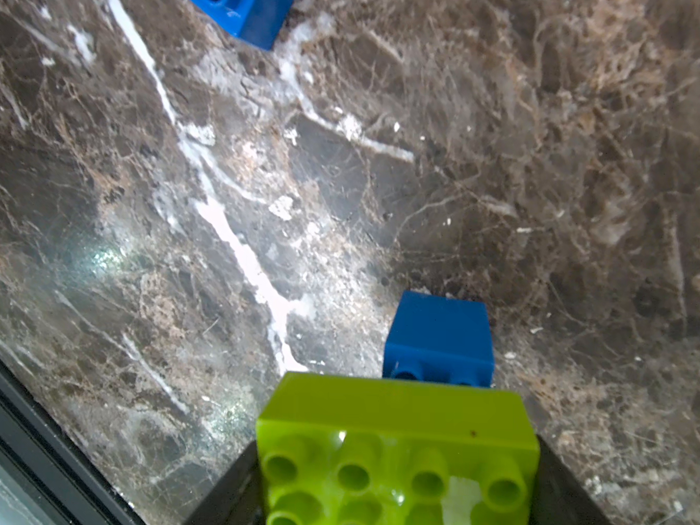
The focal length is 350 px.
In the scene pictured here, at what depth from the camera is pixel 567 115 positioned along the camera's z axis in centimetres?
10.2

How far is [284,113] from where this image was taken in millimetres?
129

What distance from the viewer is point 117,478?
222 millimetres

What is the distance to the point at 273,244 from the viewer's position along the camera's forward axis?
0.481 ft

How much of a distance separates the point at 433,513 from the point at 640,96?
0.399ft

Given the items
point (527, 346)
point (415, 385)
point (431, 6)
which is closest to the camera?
point (415, 385)

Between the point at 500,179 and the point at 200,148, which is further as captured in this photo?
the point at 200,148

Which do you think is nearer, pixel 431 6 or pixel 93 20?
pixel 431 6

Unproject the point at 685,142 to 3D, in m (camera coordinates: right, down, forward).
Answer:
(0.103, -0.034, 0.095)

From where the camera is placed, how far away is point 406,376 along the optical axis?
0.331 ft

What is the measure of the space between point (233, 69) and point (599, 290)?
5.88 inches

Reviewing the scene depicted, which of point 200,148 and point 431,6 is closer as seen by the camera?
point 431,6

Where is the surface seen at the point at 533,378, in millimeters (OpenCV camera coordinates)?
(73, 43, 131)

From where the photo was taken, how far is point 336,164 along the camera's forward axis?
5.09 inches

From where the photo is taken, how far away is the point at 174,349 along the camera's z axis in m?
0.18

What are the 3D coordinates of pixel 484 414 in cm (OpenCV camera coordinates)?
(3.0, 3.2, 7.5)

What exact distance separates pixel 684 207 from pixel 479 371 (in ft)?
0.28

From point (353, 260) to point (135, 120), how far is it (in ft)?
0.33

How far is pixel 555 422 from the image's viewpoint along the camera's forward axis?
5.26 inches

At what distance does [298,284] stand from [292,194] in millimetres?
35

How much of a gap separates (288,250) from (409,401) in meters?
0.08

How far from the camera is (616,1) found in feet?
0.30

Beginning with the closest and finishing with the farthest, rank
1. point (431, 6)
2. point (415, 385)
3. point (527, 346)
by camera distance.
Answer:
point (415, 385) < point (431, 6) < point (527, 346)
